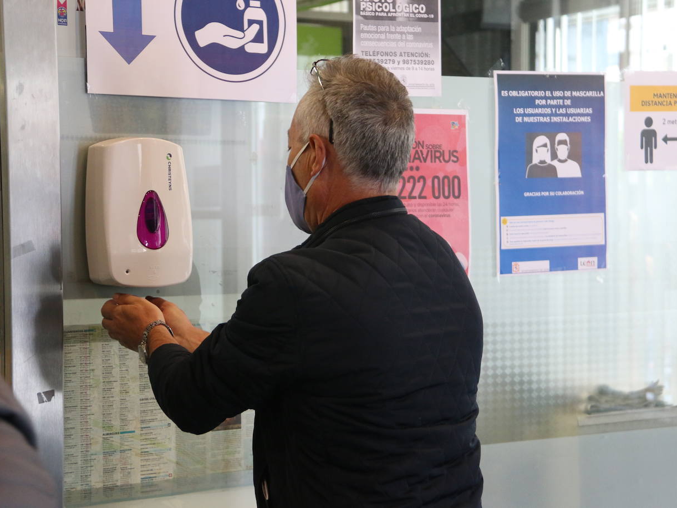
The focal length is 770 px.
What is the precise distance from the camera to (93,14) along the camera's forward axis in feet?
5.38

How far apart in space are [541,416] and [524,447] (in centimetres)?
10

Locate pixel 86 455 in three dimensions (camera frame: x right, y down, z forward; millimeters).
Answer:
(-570, 454, 1720)

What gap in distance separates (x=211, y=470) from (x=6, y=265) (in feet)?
2.22

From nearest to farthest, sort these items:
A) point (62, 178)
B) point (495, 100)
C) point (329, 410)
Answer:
point (329, 410)
point (62, 178)
point (495, 100)

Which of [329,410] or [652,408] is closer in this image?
[329,410]

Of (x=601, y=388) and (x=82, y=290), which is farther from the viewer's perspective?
(x=601, y=388)

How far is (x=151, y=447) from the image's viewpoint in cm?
178

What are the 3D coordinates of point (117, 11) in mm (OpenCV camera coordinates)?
(-480, -528, 1658)

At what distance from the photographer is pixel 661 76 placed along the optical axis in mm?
2202

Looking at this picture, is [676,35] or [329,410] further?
[676,35]

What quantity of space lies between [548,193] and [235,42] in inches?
36.6

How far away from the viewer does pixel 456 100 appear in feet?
6.58

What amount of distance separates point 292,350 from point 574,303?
1.22 meters

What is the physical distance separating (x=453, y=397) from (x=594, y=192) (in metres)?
1.07

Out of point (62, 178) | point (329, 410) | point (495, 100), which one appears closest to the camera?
point (329, 410)

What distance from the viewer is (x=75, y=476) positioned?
1.71m

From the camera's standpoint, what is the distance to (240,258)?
1.84 meters

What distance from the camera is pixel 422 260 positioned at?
50.5 inches

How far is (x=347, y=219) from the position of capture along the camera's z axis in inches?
50.8

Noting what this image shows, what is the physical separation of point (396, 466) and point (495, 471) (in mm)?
958

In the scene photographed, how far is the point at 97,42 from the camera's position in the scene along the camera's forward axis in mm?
1642

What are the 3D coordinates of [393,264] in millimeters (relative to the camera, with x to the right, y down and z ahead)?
(89, 17, 1240)
